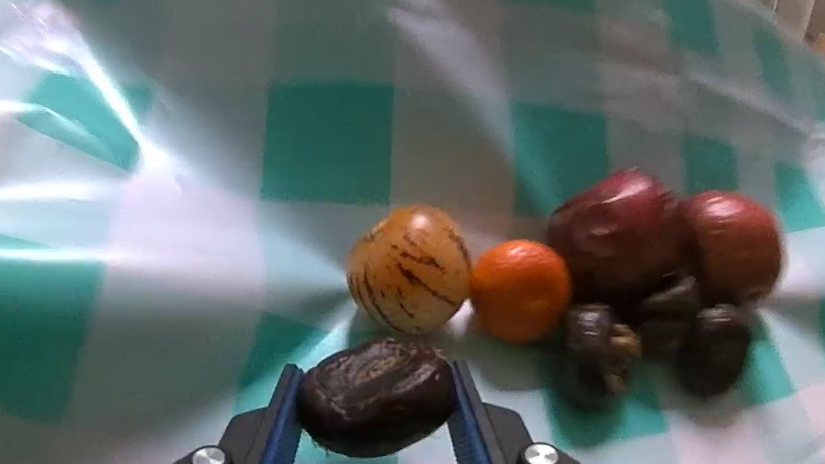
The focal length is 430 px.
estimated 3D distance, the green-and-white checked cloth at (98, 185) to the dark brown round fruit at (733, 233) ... 258 millimeters.
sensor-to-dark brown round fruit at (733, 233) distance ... 142 millimeters.
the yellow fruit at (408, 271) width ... 43 millimeters.
